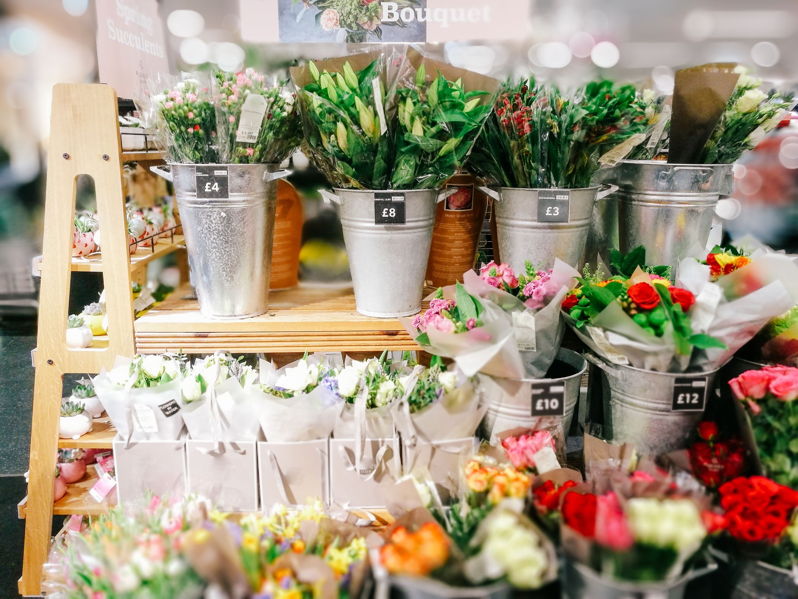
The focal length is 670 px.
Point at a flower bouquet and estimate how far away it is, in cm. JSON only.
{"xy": [468, 334], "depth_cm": 119.9}
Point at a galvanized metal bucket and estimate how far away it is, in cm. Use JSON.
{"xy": [229, 236], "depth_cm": 140.4}
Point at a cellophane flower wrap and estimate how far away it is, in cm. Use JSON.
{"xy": [638, 319], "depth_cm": 119.9}
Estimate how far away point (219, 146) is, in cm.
137.2
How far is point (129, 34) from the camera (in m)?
1.595
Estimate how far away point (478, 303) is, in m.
1.276
